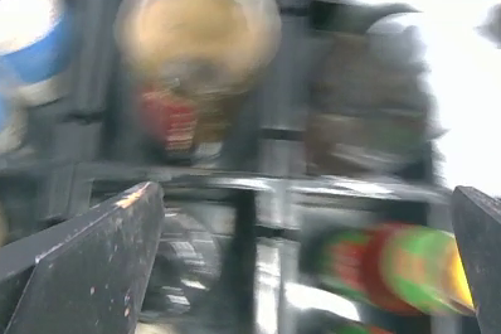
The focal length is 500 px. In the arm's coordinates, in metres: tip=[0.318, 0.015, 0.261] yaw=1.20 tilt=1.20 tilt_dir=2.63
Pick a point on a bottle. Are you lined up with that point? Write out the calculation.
Bottle: at (400, 267)
Going straight down, the gripper lands at: (200, 250)
Offset right in the picture ~ 0.088 m
Offset up in the picture ~ -0.015 m
Picture right, in the arm's axes = (cos(yaw), sin(yaw)) = (cos(1.20), sin(1.20)) = (0.362, 0.932)
Picture up, in the arm's axes = (-sin(yaw), cos(yaw)) = (-0.932, 0.362)
Move = offset right * picture right + offset up * picture up = 0.088 * (0.362, 0.932) + (-0.015) * (-0.932, 0.362) = (0.046, 0.077) m
Target = tip + move = (0.318, 0.015) + (0.046, 0.077) = (0.364, 0.092) m
Distance to move = sqrt(0.046**2 + 0.077**2) = 0.090 m
Lined up (within 0.02 m)? 0.090 >= 0.02, so no
